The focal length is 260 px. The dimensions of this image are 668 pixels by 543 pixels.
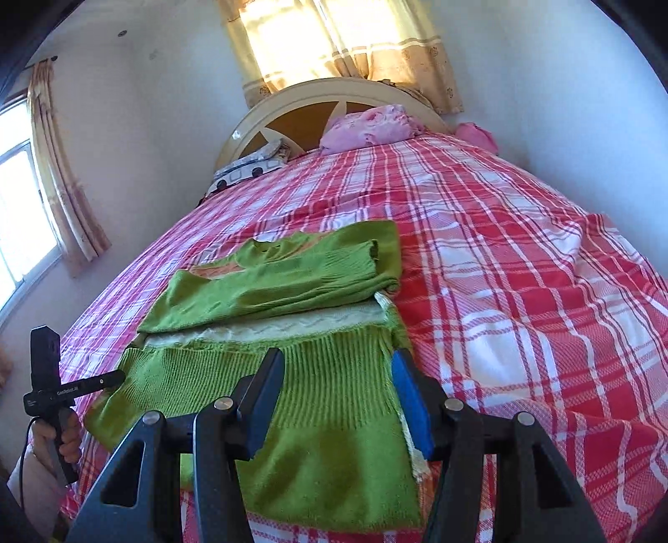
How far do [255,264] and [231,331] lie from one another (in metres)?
0.165

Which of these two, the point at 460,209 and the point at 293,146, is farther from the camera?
the point at 293,146

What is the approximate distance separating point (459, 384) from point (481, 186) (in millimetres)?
447

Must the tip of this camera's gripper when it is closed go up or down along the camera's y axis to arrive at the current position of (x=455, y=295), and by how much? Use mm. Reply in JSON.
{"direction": "up", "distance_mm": 29}

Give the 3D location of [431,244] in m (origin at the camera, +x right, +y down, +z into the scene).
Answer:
(0.120, -0.055, 0.312)

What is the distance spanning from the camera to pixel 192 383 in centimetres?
20.6

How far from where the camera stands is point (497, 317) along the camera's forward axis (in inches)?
6.89

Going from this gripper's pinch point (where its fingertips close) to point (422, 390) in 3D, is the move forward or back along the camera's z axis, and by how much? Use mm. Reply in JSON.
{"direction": "back", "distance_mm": 46}

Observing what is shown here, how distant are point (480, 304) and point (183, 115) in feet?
8.199

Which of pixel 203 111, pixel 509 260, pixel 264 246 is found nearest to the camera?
pixel 509 260

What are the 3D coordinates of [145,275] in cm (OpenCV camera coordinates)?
(-58.4, -3.6, 62.5)

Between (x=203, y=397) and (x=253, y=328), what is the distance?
3.64 inches

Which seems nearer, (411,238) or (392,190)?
(411,238)

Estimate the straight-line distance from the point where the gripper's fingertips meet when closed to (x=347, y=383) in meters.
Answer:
0.053

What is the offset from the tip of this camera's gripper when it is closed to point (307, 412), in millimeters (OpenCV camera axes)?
(-21, 49, 33)

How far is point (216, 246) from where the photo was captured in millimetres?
568

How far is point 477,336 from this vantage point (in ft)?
0.556

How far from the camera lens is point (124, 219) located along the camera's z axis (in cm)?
144.4

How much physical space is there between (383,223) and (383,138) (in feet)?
3.520

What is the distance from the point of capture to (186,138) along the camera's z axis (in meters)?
1.691

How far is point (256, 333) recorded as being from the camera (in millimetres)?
252

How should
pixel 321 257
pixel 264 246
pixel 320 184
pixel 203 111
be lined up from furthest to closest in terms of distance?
1. pixel 203 111
2. pixel 320 184
3. pixel 264 246
4. pixel 321 257

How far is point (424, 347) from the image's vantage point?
0.178 metres

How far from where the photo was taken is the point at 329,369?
0.609 feet

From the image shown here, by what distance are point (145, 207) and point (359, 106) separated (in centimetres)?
185.7

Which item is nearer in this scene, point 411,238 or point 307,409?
point 307,409

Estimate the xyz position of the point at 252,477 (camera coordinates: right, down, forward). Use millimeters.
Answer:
(-56, 126, 130)
